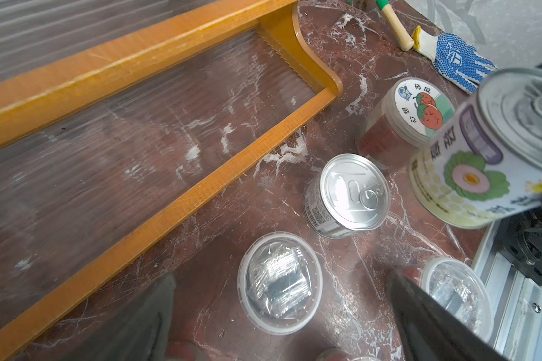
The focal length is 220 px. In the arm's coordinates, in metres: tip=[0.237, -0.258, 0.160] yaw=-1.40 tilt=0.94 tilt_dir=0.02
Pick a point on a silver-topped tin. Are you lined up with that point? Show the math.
Silver-topped tin: pixel (346, 198)
Spot straight below the gripper: (258, 284)
Gap right in the image ≈ 0.085 m
Gap up in the image ≈ 0.071 m
Image right, in the arm's axes = (cos(yaw), sin(yaw)) = (cos(-1.40), sin(-1.40)) = (0.170, -0.985)
Image up, in the arm's axes = (-sin(yaw), cos(yaw)) = (0.985, 0.170)
Move = gap right · image right + gap up · image up = 0.085 · (0.170, -0.985) + 0.071 · (0.985, 0.170) = (0.084, -0.072) m
Goal = tip + move = (0.237, -0.258) + (0.084, -0.072) = (0.321, -0.330) m
Length of the move = √(0.084² + (-0.072)²) = 0.111 m
Lined up (within 0.02 m)? 0.111 ≥ 0.02, so no
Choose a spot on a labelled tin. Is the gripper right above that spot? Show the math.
Labelled tin: pixel (515, 147)
Spot straight below the gripper: (258, 284)
Gap right in the image ≈ 0.115 m
Gap up in the image ≈ 0.058 m
Image right, in the arm's axes = (cos(yaw), sin(yaw)) = (cos(-1.40), sin(-1.40)) = (0.170, -0.985)
Image up, in the arm's axes = (-sin(yaw), cos(yaw)) = (0.985, 0.170)
Move = gap right · image right + gap up · image up = 0.115 · (0.170, -0.985) + 0.058 · (0.985, 0.170) = (0.077, -0.103) m
Goal = tip + move = (0.237, -0.258) + (0.077, -0.103) = (0.314, -0.361) m
Length of the move = √(0.077² + (-0.103)²) = 0.129 m
Lined up (within 0.02 m)? 0.129 ≥ 0.02, so no
